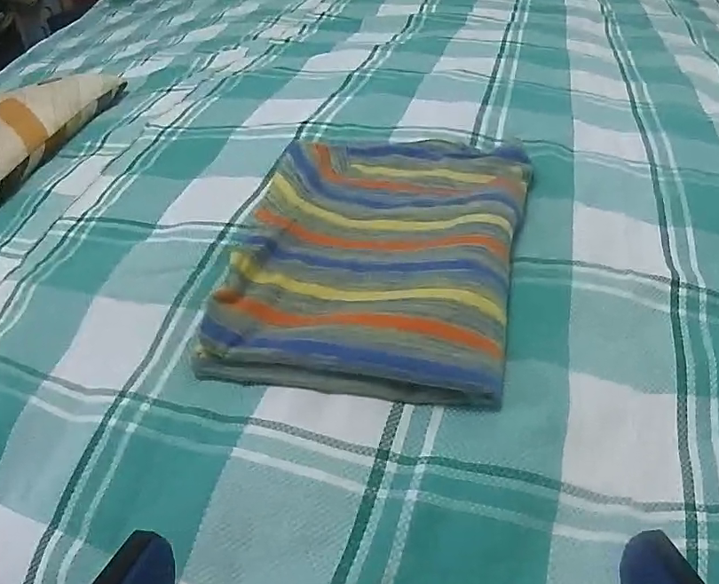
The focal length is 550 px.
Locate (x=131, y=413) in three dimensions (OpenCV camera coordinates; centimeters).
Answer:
(-14.4, 7.1, 31.5)

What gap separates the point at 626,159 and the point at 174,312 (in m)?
0.426

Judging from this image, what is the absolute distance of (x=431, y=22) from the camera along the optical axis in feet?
2.825

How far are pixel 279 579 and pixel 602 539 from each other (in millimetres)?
162

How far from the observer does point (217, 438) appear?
0.967ft

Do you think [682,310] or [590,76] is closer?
[682,310]

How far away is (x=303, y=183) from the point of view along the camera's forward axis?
0.433m

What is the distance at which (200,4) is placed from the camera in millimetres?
1207

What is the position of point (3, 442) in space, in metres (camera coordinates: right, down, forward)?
(-0.247, 0.092, 0.306)

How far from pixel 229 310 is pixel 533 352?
18.7 centimetres

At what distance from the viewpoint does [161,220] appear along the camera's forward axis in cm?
46.0

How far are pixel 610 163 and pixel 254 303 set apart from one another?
1.159 feet

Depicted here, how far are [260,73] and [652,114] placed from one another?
0.509 metres

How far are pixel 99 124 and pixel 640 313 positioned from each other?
682 mm

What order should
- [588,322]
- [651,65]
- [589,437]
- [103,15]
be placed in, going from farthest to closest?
1. [103,15]
2. [651,65]
3. [588,322]
4. [589,437]

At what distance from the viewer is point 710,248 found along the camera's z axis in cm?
37.3

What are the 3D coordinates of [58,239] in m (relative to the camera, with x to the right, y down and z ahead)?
(-0.289, -0.060, 0.468)

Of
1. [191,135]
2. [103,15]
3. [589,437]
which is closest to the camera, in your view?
[589,437]

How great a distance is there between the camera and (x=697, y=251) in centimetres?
37.2

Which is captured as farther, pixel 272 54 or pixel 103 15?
pixel 103 15

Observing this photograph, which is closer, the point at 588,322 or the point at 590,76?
the point at 588,322

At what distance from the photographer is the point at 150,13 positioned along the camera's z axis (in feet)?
4.221

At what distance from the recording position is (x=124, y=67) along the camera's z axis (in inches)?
34.61
